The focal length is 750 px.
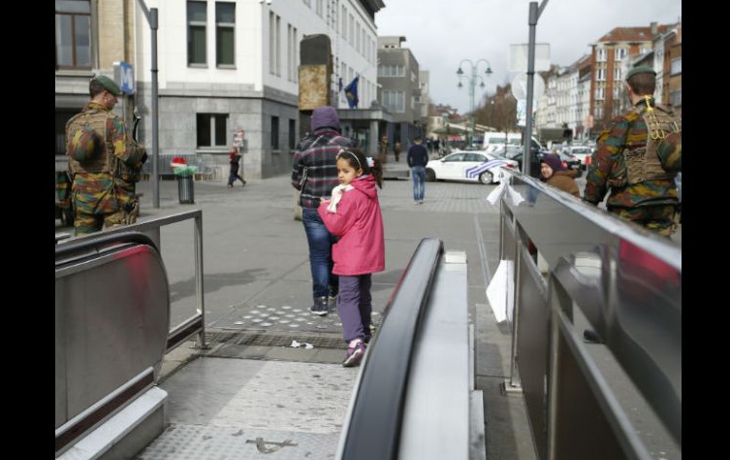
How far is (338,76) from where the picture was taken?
166ft

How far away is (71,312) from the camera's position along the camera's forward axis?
321cm

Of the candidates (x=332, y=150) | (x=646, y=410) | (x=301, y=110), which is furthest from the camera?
(x=301, y=110)

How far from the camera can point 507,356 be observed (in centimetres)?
520

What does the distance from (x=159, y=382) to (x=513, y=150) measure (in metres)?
41.0

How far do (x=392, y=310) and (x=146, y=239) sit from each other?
2529 mm

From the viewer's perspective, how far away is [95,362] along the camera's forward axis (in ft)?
11.3

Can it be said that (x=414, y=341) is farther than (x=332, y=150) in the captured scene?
No

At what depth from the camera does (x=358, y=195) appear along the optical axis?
17.0 ft

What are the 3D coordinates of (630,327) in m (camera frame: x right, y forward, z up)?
(0.37, 1.03, -0.13)

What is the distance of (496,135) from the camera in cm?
5241

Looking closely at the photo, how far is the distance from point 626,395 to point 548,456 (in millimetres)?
827

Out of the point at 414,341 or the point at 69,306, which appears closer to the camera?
the point at 414,341

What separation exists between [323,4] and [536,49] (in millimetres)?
29898

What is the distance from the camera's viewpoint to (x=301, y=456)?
358 centimetres

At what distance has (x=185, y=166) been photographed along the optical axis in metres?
19.4

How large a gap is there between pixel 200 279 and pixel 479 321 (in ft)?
7.70

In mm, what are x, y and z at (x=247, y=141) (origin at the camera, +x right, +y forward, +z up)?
(-4897, 31358, 3703)

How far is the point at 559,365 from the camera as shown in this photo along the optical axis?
75.4 inches

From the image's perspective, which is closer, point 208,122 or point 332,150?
point 332,150

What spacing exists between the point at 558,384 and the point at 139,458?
7.80 ft

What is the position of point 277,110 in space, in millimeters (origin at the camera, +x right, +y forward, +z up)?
(-3945, 33966, 5414)

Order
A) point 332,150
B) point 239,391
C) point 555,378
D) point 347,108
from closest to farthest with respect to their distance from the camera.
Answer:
point 555,378 → point 239,391 → point 332,150 → point 347,108
